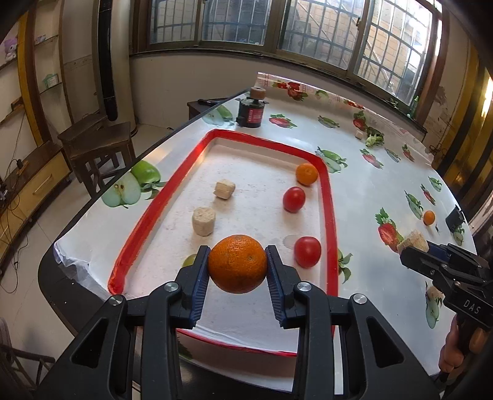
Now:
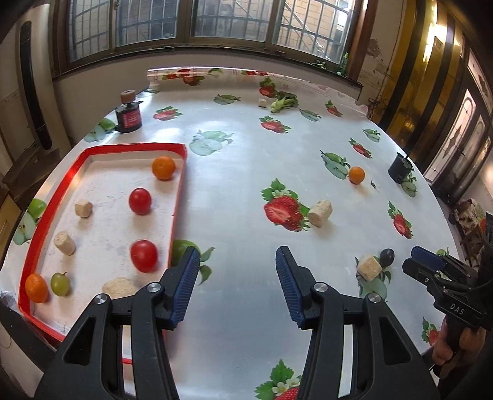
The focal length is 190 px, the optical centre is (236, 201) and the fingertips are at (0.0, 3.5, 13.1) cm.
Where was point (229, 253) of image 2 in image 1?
[361, 260]
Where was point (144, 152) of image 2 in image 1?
[280, 153]
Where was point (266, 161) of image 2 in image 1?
[373, 190]
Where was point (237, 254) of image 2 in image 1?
[365, 262]
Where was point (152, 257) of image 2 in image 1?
[320, 254]
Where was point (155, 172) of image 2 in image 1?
[298, 175]
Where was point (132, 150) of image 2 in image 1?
[267, 146]
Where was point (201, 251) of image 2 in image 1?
[343, 255]
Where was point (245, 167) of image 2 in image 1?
[361, 192]
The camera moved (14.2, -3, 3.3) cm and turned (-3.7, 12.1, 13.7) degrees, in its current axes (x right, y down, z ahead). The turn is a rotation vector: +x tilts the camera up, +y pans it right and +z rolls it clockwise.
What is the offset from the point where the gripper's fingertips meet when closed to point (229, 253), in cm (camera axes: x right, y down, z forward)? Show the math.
Same point in image 1: (361, 260)
Lens distortion: too large to triangulate
Depth by eye: about 21.2 cm
Right of the camera = (x - centre x) * depth / focal length = (229 - 236) * 21.2 / 190 = -0.8 cm
Down from the camera = (y - centre y) * depth / focal length = (253 - 201) * 21.2 / 190 = 5.8 cm
From the fingertips = (right, down, depth) - fingertips = (-0.8, 5.8, 21.2) - (0.0, 3.5, 13.1) = (-0.8, 2.3, 8.1) cm
Would the fingertips close on that exact spot? no
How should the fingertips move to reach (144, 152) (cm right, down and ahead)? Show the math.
Same point in image 1: (280, 153)
Lens distortion: too large to triangulate
Depth by eye: about 28.9 cm
Right of the camera: about -15.6 cm
Down from the camera: about -8.4 cm
From the fingertips = (right, down, depth) - fingertips = (-15.6, -8.4, 28.9) - (0.0, 3.5, 13.1) = (-15.6, -11.9, 15.8) cm
Would the fingertips close on that exact spot? no
